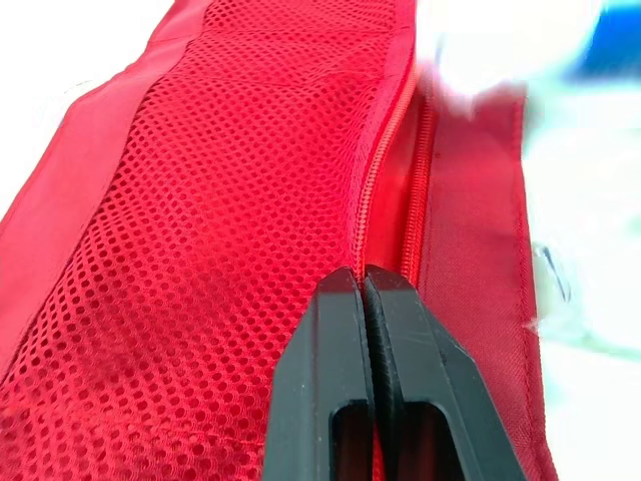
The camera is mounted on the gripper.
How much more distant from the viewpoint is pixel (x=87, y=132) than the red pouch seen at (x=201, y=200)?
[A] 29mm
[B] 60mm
A
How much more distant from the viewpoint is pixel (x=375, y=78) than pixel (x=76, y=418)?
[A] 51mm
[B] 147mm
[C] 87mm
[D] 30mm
A
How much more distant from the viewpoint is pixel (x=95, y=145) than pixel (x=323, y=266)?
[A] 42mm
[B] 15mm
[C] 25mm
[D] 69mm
A
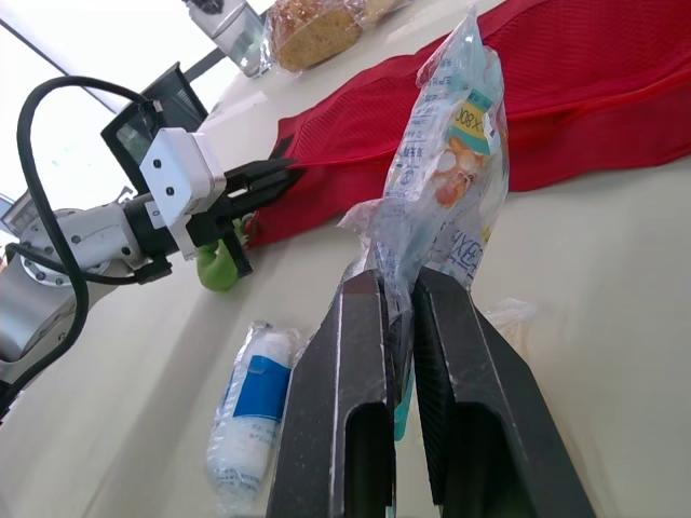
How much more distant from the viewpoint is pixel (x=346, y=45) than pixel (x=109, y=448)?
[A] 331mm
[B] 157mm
B
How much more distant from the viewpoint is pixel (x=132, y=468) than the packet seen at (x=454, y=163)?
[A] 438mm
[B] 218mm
B
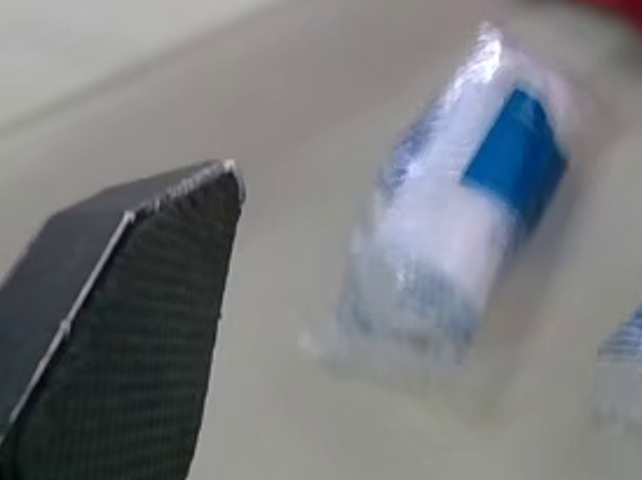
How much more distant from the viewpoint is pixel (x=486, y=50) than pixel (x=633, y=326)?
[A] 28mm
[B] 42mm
B
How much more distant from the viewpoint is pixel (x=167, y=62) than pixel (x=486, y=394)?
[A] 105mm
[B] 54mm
A
